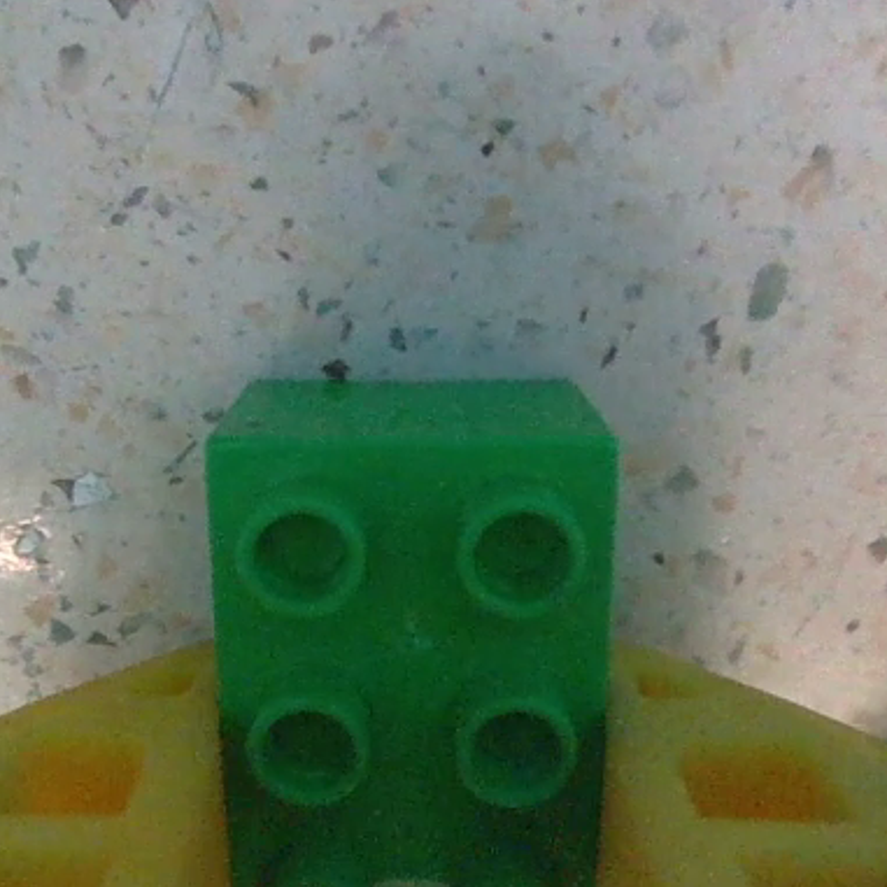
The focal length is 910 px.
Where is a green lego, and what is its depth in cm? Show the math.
Location: (413, 534)
Edge pixels: (220, 650), (606, 650)
Span in pixels = 606 − 220 = 386 px
True span ≈ 3.1 cm
Distance = focal length × true span ÷ span in pixels = 910 × 3.1 ÷ 386 = 7.3 cm
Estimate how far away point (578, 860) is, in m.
0.076
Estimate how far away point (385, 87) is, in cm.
8.1
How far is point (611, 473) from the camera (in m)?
0.069
